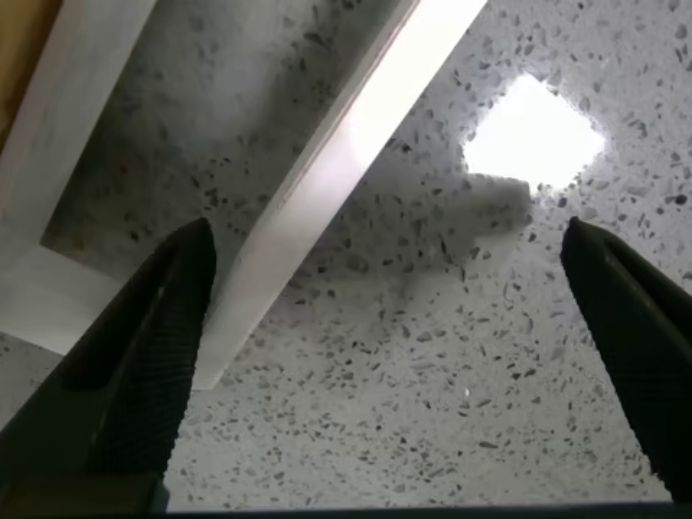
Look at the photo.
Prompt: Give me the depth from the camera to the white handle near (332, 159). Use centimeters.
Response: Its depth is about 9.3 centimeters.

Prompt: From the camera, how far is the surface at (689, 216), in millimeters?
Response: 142 millimeters.

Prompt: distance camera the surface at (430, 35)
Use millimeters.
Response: It's roughly 84 millimeters from the lens.

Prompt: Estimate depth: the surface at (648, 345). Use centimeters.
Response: Looks like 8.6 centimeters.

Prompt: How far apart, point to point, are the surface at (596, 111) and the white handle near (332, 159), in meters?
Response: It comes to 0.084 meters.

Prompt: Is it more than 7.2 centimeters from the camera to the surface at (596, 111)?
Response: Yes.

